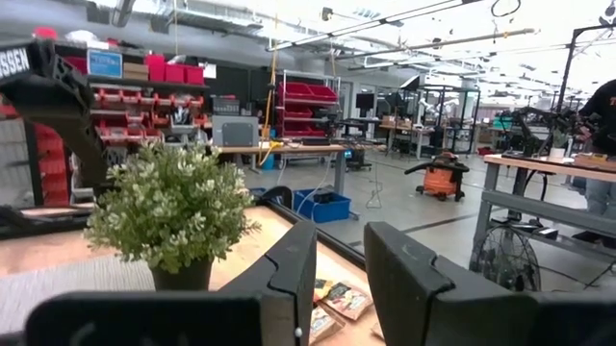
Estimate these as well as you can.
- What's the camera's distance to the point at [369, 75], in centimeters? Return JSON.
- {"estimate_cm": 551.5}
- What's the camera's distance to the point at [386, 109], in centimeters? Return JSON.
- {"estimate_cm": 548.6}
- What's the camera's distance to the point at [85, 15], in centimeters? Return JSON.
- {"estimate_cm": 442.9}
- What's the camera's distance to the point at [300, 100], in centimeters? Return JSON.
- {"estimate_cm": 472.1}
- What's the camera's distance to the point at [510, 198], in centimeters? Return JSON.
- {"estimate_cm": 244.3}
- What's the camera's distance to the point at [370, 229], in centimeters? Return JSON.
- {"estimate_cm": 9.6}
